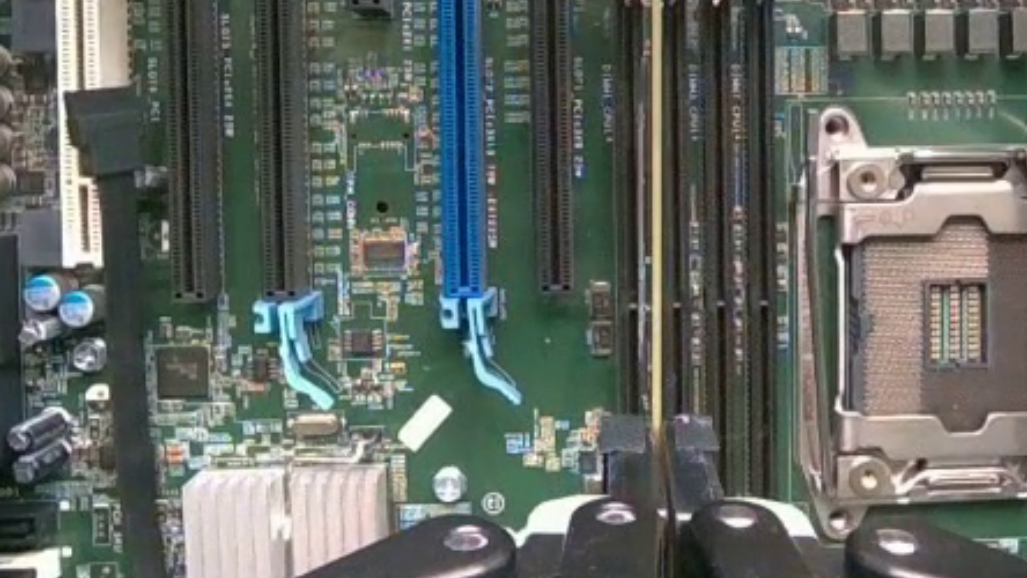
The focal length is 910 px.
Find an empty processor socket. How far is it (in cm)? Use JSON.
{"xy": [958, 301], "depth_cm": 21.6}
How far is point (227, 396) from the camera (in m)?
0.21
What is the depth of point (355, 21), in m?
0.21
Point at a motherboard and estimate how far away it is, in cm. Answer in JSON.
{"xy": [371, 176], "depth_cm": 21.3}
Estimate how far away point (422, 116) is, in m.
0.21
